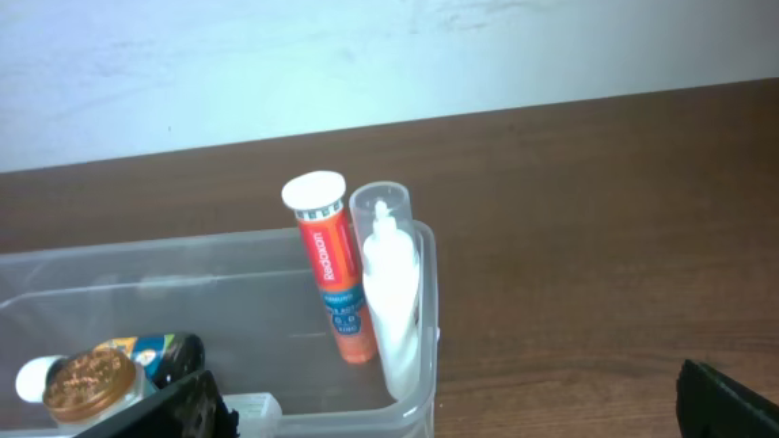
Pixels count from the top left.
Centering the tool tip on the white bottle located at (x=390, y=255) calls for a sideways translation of 2.1 cm to the left.
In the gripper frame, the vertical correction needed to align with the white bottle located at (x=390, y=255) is 3.2 cm down.
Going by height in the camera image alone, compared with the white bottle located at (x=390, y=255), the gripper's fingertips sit lower.
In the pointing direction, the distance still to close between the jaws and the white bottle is 12.7 cm.
